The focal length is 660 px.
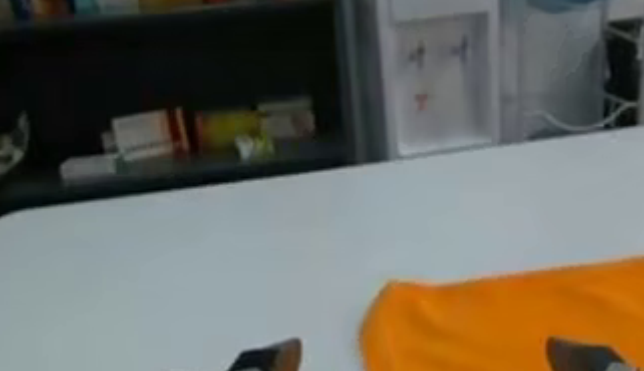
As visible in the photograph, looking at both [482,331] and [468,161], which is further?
[468,161]

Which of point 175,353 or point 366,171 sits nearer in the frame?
point 175,353

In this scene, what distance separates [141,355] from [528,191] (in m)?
0.339

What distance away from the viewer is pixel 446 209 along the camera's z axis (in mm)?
547

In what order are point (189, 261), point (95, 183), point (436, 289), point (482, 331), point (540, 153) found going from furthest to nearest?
point (95, 183)
point (540, 153)
point (189, 261)
point (436, 289)
point (482, 331)

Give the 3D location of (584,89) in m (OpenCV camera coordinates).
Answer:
(0.824, -0.302, 1.986)

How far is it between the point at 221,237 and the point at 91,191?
1.215 m

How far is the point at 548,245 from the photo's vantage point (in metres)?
0.473

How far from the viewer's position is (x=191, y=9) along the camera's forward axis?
1559 mm

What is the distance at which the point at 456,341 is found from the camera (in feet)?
1.252

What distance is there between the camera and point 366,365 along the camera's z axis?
0.375 metres

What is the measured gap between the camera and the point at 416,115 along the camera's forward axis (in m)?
1.617

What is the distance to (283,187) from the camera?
2.069ft

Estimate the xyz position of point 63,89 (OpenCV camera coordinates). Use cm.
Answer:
(-67.1, -25.1, 182.1)

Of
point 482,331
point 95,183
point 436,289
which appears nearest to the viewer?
point 482,331

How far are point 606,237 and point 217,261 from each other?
0.968ft

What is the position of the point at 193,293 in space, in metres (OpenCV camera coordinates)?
(-0.089, 0.076, 0.476)

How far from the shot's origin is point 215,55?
1827 mm

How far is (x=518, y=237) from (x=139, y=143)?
1.447m

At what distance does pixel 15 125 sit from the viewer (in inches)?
72.09

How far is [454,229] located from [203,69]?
143.4 centimetres

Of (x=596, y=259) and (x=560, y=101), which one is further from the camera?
(x=560, y=101)

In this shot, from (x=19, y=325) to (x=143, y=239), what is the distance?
0.405 ft
